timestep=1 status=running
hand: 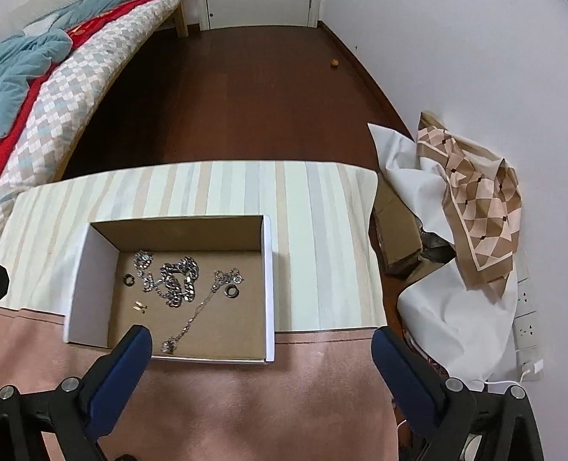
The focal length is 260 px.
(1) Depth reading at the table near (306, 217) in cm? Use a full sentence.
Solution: The table near (306, 217) is at a depth of 31.2 centimetres.
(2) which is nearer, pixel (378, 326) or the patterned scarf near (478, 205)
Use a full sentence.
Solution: Between pixel (378, 326) and the patterned scarf near (478, 205), the one closer to the camera is pixel (378, 326).
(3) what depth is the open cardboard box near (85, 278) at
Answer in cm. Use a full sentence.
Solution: The distance from the camera to the open cardboard box near (85, 278) is 19.7 centimetres.
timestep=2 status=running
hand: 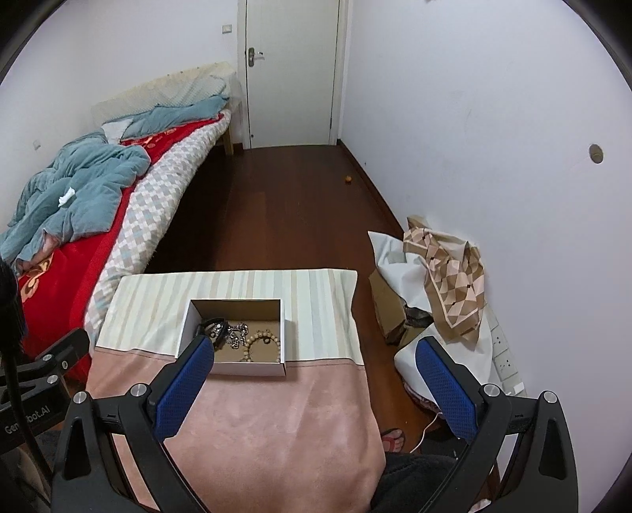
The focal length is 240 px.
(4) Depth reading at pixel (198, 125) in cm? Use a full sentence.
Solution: The distance between the lens and pixel (198, 125) is 130.2 centimetres.
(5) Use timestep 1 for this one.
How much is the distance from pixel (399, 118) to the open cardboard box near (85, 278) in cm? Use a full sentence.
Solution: Measured point to point, pixel (399, 118) and the open cardboard box near (85, 278) are 123.8 centimetres apart.
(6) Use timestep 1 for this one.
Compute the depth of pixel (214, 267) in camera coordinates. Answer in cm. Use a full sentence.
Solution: From the lens, pixel (214, 267) is about 27.2 centimetres away.
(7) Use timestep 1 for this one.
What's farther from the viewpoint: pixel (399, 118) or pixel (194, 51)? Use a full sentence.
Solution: Of pixel (399, 118) and pixel (194, 51), the one sitting further away is pixel (194, 51).
